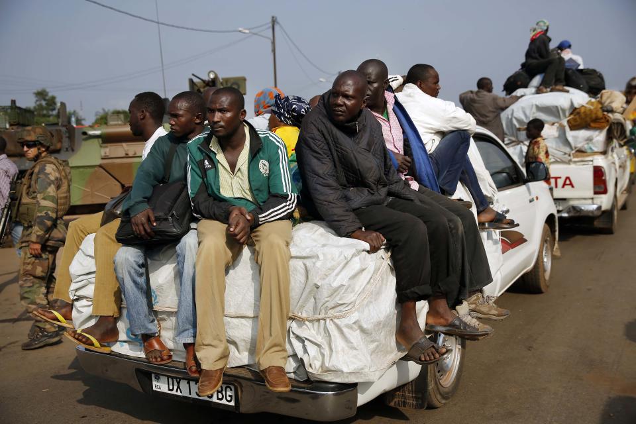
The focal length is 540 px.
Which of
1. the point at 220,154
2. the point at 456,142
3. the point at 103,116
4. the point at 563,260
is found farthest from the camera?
the point at 103,116

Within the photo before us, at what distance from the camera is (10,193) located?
5410mm

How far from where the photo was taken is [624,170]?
10.9 metres

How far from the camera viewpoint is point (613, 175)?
360 inches

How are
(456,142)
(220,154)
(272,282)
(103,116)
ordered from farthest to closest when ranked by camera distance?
(103,116) → (456,142) → (220,154) → (272,282)

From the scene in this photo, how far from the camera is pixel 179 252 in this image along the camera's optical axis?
3.02 metres

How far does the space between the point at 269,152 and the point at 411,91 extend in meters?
1.69

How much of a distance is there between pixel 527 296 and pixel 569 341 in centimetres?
145

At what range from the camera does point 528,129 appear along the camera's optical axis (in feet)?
26.5

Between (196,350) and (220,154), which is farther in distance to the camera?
(220,154)

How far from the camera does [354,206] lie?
10.9 ft

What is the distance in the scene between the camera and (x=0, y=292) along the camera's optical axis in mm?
7230

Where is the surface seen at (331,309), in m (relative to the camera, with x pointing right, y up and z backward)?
(0.07, -0.48, -2.66)

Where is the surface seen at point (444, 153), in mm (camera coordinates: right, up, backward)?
(999, 462, -4289)

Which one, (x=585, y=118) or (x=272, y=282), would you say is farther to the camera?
(x=585, y=118)

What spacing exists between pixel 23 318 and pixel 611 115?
360 inches

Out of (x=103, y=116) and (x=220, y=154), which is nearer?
(x=220, y=154)

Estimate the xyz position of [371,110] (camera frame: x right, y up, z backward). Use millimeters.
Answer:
(398, 750, -4020)

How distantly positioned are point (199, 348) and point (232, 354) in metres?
0.20

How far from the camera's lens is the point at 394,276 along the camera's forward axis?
2.96m

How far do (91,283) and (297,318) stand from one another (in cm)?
140

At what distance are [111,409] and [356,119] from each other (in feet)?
8.54

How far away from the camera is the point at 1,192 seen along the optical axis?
230 inches
